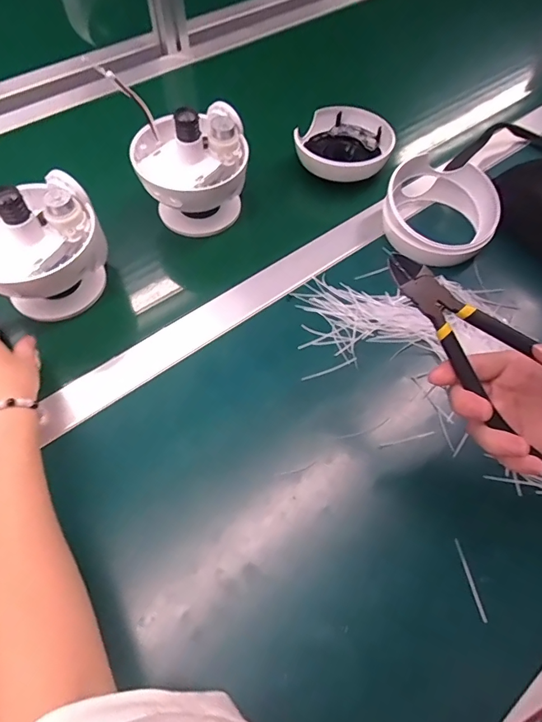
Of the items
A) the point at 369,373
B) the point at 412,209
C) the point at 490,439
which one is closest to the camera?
the point at 490,439

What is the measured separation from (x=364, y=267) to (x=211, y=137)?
0.672ft

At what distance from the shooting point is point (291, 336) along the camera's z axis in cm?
42.2

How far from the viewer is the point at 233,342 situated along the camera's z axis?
0.412 metres

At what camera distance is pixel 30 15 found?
3.059ft

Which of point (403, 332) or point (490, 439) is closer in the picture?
point (490, 439)

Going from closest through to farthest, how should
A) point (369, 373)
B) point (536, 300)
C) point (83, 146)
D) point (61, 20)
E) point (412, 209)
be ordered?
1. point (369, 373)
2. point (536, 300)
3. point (412, 209)
4. point (83, 146)
5. point (61, 20)

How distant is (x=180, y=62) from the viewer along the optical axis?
698mm

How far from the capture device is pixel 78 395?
0.425 m

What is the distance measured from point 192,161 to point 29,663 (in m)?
0.428

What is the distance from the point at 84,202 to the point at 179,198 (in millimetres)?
88

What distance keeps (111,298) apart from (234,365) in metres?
0.183

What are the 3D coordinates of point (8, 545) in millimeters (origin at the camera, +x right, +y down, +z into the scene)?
(-154, 109, 261)

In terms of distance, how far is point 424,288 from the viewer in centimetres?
27.3

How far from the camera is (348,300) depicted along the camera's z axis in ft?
1.458

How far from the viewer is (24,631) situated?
0.242 metres

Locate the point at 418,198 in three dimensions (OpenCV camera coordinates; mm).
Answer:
(175, -192, 525)

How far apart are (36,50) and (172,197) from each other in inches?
33.47

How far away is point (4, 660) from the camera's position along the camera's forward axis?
0.231 metres

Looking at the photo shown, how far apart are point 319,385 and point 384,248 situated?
18.3 centimetres

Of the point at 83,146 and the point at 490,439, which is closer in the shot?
the point at 490,439

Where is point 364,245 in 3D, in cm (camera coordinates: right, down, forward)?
(10.3, -12.8, 49.2)

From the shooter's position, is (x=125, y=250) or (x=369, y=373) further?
(x=125, y=250)
